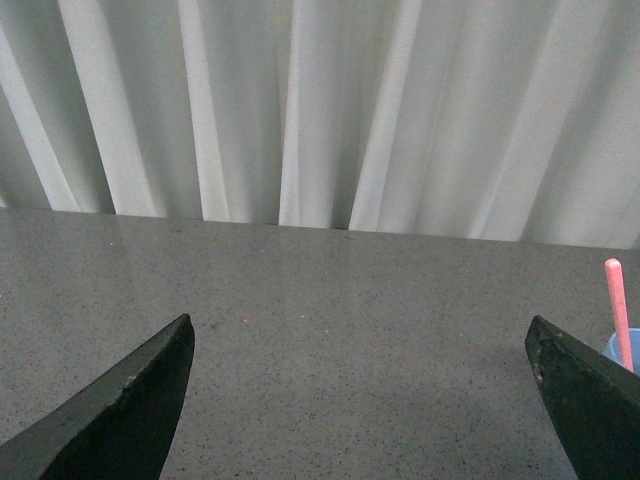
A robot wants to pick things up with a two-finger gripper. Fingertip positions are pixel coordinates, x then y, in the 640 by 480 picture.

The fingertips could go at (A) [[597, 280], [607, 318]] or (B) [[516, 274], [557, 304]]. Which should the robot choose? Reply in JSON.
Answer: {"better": "A", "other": "misses"}

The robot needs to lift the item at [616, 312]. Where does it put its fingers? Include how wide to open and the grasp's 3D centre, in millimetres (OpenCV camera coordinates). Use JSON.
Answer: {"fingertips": [[585, 284], [637, 315]], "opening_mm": 35, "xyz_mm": [195, 36, 265]}

